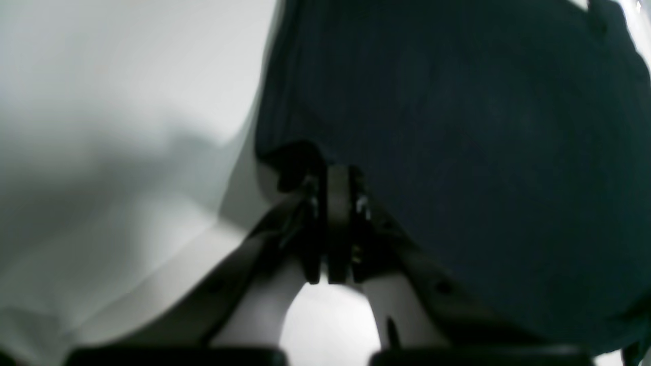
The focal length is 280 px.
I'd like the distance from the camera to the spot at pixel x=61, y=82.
Its depth is about 15.4 centimeters.
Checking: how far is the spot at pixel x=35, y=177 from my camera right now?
The camera is 14.3 centimeters from the spot at pixel x=35, y=177.
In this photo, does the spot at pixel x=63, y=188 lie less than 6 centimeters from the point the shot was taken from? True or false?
False.
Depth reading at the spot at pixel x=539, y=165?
Close to 25.0 centimeters.
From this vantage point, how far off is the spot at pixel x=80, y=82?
Its depth is about 15.7 centimeters.
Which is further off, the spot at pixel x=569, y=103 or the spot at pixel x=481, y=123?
That's the spot at pixel x=569, y=103.
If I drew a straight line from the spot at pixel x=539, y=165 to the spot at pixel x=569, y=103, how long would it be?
Around 8.8 centimeters.
